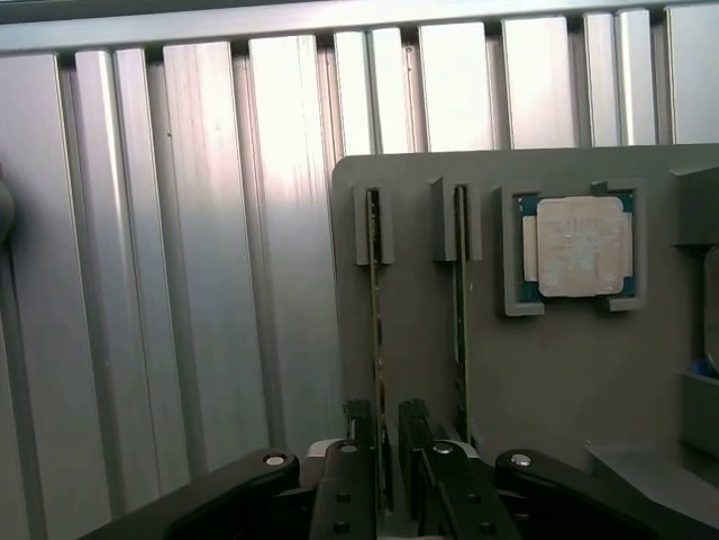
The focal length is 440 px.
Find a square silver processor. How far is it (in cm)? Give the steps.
Pixel: (582, 231)
Opposite edges: (584, 197), (584, 296)
Span in the image = 296 - 197 = 99 px
Physical span ~ 4.3 cm
Distance = focal length * physical span / span in the image = 440 * 4.3 / 99 = 19.1 cm
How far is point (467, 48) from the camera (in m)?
0.208
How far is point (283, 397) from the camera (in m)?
0.210
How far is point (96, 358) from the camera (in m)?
0.208
